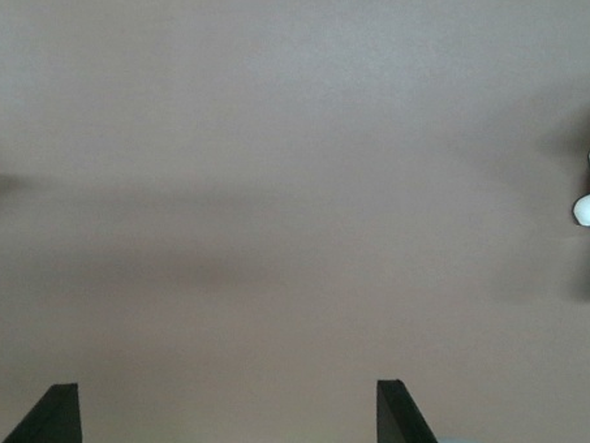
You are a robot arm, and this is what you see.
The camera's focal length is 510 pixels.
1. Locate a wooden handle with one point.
No wooden handle in this image.
